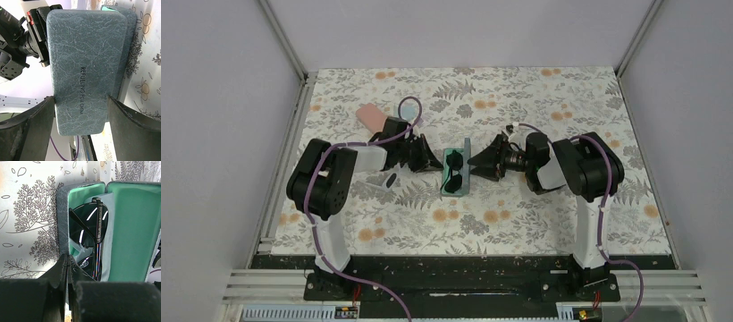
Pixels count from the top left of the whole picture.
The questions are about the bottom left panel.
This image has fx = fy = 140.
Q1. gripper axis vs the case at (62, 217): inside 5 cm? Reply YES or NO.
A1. YES

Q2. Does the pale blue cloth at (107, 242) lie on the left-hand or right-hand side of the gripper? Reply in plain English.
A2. Right.

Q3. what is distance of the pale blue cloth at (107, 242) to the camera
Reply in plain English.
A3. About 18.5 cm.

